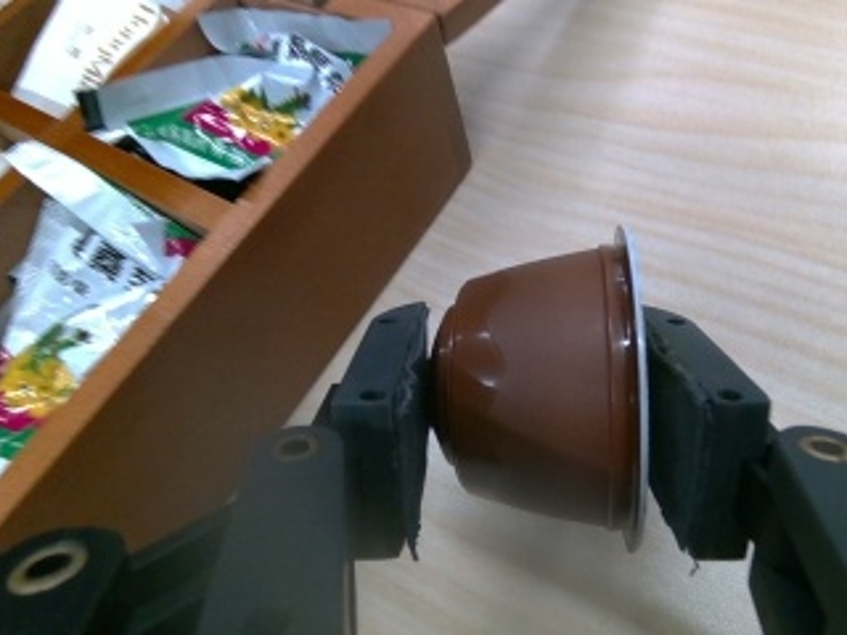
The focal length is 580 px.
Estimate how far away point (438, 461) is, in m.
0.134
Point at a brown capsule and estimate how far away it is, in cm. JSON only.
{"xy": [541, 398], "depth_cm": 8.2}
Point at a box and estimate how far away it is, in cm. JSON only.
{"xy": [316, 250], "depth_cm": 13.0}
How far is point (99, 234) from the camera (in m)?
0.125
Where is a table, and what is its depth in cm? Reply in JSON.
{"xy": [845, 160], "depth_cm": 15.5}
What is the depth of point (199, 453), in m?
0.125
